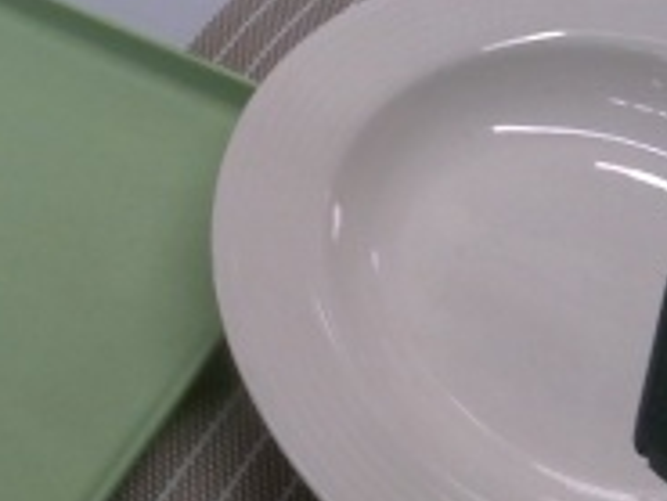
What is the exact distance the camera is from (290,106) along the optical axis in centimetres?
22.7

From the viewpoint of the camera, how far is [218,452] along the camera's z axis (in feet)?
0.666

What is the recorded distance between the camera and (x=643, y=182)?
10.10 inches

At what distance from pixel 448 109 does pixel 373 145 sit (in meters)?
0.031

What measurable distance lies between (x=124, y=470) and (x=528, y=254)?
129 mm

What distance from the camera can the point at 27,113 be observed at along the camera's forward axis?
26.0cm

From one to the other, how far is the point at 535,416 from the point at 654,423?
0.117 meters

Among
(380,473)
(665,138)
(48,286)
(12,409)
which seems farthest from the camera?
(665,138)

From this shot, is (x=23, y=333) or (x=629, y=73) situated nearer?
(x=23, y=333)

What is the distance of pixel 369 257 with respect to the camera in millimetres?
227

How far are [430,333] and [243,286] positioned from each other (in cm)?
5.6

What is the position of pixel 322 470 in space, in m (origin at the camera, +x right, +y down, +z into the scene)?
(-0.003, 0.047, 0.171)

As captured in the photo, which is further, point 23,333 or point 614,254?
point 614,254

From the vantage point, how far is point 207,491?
0.197 meters

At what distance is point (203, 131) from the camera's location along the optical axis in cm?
26.3

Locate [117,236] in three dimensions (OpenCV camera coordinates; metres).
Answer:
(-0.067, -0.005, 0.237)

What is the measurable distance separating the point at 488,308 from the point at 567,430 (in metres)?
0.037

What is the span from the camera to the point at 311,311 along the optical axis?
19.7 cm

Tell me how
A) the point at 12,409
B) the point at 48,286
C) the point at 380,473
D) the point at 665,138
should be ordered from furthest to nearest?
the point at 665,138 → the point at 48,286 → the point at 12,409 → the point at 380,473

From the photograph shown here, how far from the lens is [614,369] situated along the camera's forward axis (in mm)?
223

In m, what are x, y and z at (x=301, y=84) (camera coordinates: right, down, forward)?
(-0.010, -0.048, 0.232)

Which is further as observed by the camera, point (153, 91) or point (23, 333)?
point (153, 91)

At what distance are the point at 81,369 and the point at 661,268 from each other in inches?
6.51
